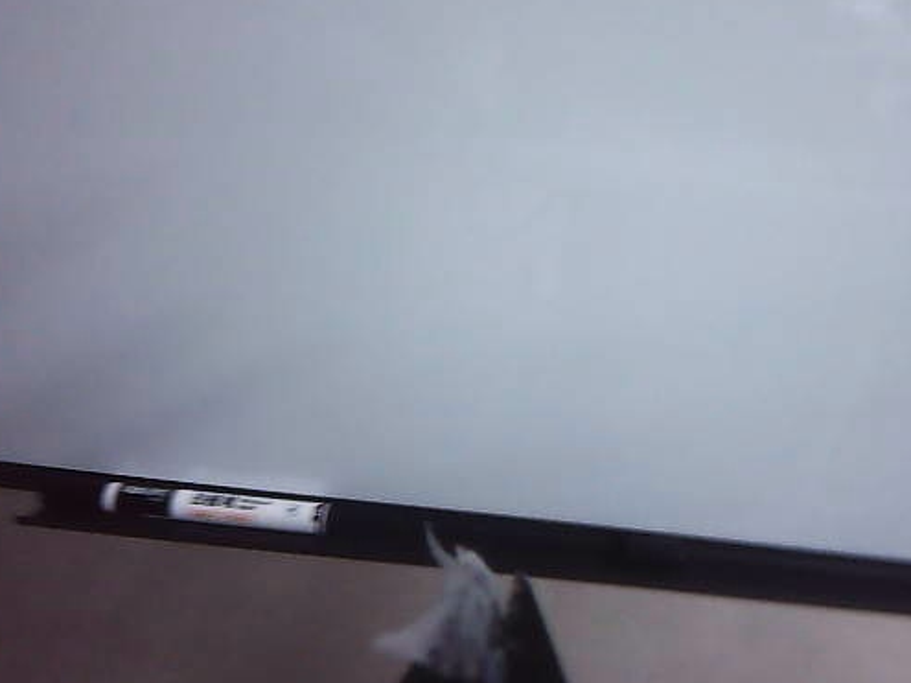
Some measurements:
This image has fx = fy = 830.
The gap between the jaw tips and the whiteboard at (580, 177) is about three hundred five millimetres.
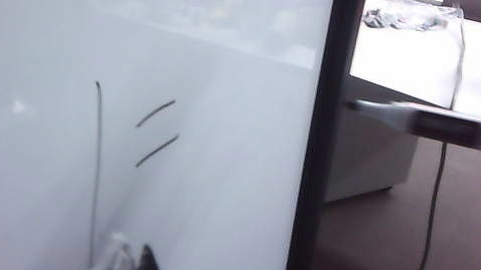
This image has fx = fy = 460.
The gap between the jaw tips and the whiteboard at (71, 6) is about one hundred thirty-six millimetres.
